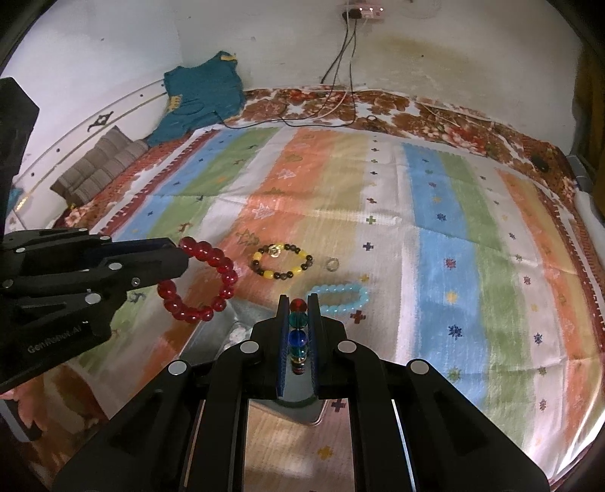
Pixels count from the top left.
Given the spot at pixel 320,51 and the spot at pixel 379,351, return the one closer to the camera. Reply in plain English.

The closer one is the spot at pixel 379,351.

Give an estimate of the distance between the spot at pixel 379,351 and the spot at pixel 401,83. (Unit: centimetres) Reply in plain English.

My estimate is 100.6 centimeters.

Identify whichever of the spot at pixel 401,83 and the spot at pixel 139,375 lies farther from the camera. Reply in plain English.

The spot at pixel 401,83 is the farther one.

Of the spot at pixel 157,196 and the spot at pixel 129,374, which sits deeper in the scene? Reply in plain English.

The spot at pixel 157,196, I'd say.

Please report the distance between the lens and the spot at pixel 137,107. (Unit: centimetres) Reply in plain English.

Somewhere near 73.1 centimeters.

